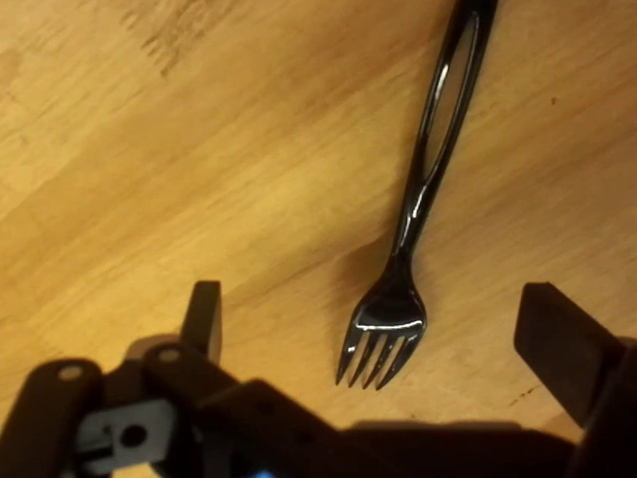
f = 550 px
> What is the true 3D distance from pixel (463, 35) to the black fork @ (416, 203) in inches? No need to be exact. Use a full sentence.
Measured in 3D, the distance from pixel (463, 35) to the black fork @ (416, 203) is 2in.
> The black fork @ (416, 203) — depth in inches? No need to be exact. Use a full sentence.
The distance from the camera to the black fork @ (416, 203) is 8in.
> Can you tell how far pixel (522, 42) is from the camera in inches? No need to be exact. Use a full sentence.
The depth of pixel (522, 42) is 7in.
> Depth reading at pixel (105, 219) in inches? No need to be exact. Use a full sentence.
The range from the camera to pixel (105, 219) is 8in.
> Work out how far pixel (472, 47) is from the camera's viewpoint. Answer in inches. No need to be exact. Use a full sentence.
The distance from the camera to pixel (472, 47) is 7in.
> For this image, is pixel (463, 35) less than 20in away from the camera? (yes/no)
yes
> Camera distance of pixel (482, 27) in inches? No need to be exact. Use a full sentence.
The estimated depth of pixel (482, 27) from the camera is 7in.
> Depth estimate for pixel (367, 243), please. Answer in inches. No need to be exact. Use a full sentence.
The distance between the lens and pixel (367, 243) is 8in.
